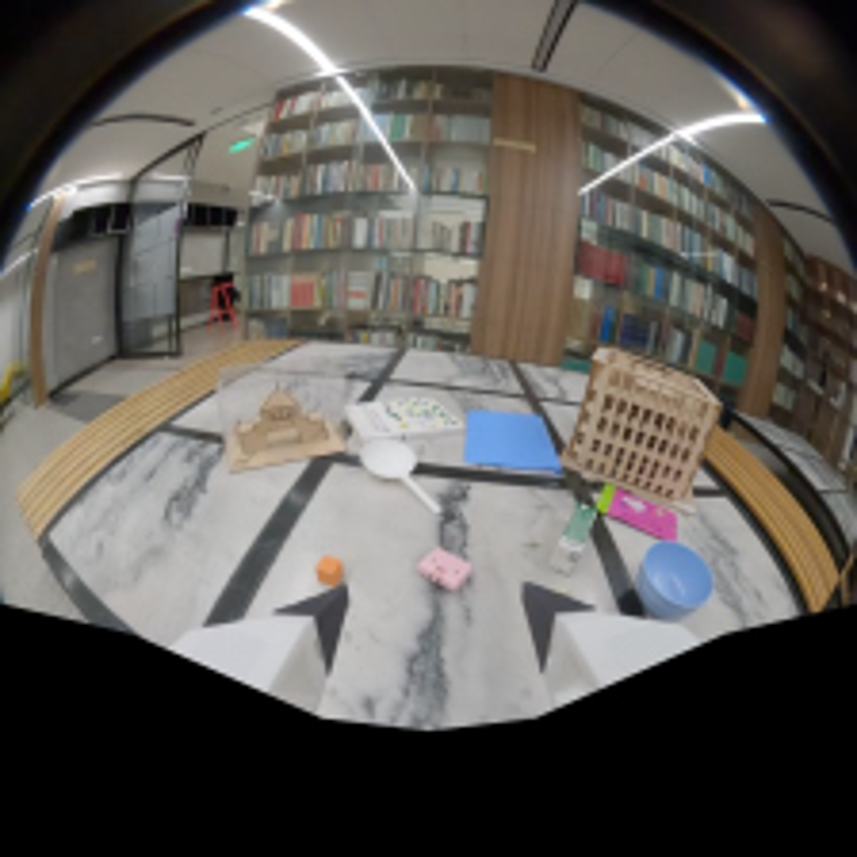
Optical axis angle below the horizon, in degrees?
25°

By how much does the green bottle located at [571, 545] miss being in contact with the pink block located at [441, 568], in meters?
0.134 metres

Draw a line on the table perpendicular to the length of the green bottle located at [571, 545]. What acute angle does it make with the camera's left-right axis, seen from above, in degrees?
34°

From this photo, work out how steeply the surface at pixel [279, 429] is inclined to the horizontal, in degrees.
88°

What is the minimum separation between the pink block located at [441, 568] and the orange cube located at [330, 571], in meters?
0.106 metres

